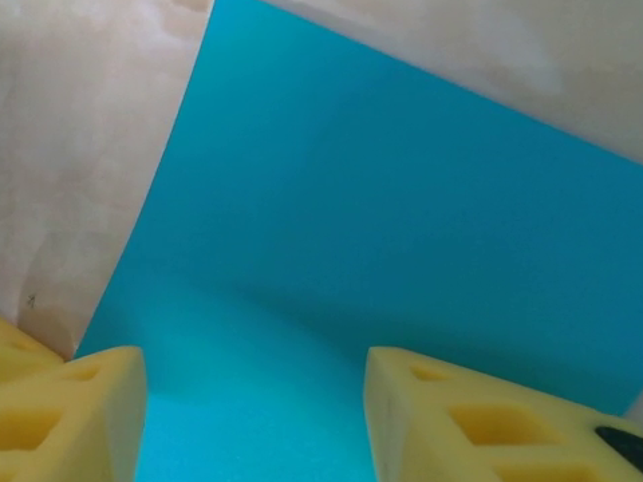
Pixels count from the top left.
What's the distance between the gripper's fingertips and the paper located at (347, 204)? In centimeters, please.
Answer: About 3.4 centimeters.
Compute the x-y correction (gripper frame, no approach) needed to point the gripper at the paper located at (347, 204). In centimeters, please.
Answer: 1.7 centimeters to the right, 2.5 centimeters up.
